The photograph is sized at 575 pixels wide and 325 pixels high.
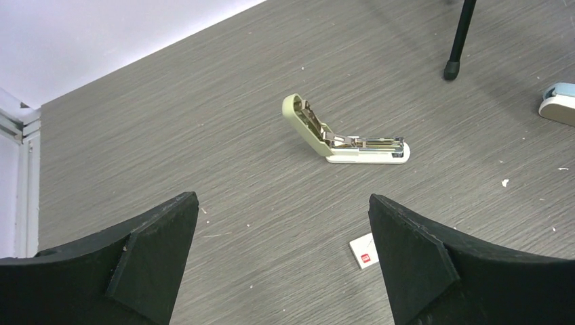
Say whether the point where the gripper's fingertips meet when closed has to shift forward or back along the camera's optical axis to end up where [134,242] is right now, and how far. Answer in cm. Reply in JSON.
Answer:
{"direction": "back", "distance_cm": 6.2}

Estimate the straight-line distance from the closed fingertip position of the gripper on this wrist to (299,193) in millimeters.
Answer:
229

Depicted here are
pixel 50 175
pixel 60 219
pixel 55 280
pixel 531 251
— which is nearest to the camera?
pixel 55 280

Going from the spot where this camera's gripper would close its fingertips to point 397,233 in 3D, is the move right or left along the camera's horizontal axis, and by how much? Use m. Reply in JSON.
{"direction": "right", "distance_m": 0.045}

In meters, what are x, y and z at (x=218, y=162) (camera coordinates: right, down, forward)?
(-0.099, -0.001, 0.421)

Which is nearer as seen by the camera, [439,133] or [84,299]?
[84,299]

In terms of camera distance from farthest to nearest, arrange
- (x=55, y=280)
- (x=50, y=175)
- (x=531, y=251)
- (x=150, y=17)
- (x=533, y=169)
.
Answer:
(x=150, y=17)
(x=50, y=175)
(x=533, y=169)
(x=531, y=251)
(x=55, y=280)

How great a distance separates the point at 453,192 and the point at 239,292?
0.274 meters

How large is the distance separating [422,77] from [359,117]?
0.113 meters

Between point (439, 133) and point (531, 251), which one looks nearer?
point (531, 251)

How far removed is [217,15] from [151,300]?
0.596 m

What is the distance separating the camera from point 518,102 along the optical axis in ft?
1.244

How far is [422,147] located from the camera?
1.230 ft

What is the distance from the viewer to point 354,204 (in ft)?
1.171

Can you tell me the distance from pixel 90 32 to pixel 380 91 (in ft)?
1.677

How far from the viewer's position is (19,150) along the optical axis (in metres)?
0.545

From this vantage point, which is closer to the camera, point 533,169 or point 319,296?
point 319,296

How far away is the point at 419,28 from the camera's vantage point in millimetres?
471

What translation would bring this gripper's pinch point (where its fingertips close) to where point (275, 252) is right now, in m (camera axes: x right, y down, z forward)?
(-0.011, 0.088, 0.198)

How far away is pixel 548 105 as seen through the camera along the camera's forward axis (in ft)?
1.137

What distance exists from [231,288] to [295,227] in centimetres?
10.2

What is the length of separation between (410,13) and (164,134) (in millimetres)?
454

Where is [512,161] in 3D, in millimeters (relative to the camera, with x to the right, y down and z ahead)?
(268, -2, 345)

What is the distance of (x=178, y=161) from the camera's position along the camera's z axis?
435 millimetres

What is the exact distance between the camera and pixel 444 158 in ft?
1.189

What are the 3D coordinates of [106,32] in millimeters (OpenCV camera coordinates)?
(-328, -238, 526)

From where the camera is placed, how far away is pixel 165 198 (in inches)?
16.10
